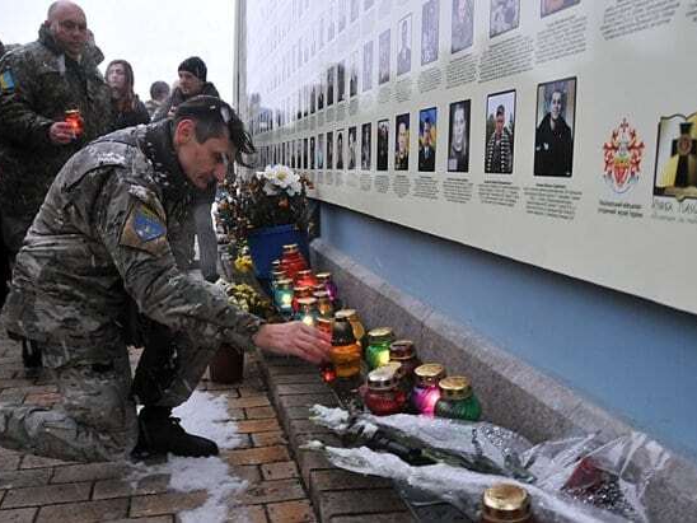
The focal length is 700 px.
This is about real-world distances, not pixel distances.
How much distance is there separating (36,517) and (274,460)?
2.82 feet

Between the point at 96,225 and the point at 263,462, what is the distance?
1091mm

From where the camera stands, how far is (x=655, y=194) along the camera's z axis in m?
1.52

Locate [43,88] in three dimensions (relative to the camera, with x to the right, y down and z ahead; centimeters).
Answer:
(-171, -97, 391)

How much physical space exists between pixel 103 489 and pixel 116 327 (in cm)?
57

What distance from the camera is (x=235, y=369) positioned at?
3.64 meters

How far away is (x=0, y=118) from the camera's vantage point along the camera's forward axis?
3855 mm

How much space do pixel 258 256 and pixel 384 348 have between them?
2183mm

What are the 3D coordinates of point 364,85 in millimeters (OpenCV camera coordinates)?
(83, -922, 3700)

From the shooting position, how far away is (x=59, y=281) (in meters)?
2.45

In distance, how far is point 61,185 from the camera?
7.95 feet

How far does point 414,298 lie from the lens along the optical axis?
3.16 meters

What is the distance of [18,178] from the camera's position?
407 centimetres

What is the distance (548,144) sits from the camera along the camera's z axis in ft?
6.33

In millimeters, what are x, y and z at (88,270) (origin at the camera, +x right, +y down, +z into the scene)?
(-914, 31, 2455)

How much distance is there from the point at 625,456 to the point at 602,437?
11 cm

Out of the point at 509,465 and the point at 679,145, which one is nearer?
the point at 679,145

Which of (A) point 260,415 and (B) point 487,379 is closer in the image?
(B) point 487,379

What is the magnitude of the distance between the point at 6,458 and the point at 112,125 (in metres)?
2.54

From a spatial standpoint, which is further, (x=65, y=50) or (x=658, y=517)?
(x=65, y=50)

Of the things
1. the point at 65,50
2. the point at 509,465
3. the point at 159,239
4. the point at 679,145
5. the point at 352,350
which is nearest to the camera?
the point at 679,145

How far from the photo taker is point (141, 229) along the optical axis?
219 centimetres

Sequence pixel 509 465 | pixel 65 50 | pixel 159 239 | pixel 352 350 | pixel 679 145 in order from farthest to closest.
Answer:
pixel 65 50 → pixel 352 350 → pixel 159 239 → pixel 509 465 → pixel 679 145
